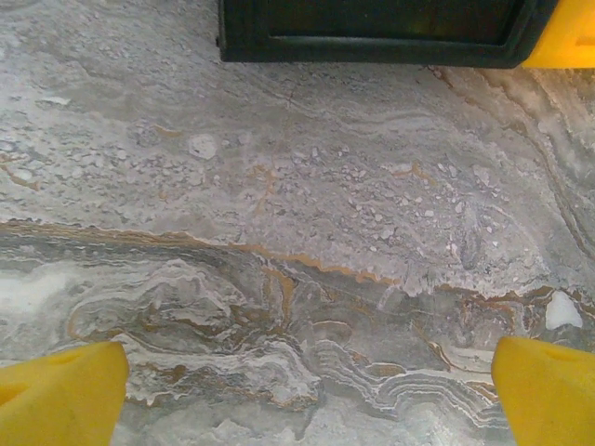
Based on this photo, what's the distance between the surface at (363, 112) and the black container @ (372, 42) in cm?
3.9 centimetres
Depth estimate for the black container @ (372, 42), please. I need it in cm.
12.2 centimetres
distance from the surface at (262, 320) to the surface at (453, 285) in cm?
8.4 centimetres
From where this photo was taken, how far away is the surface at (527, 44) in cm?
13.8 centimetres
So how far away from us is the surface at (429, 256) in this picture in cm?
15.8 centimetres
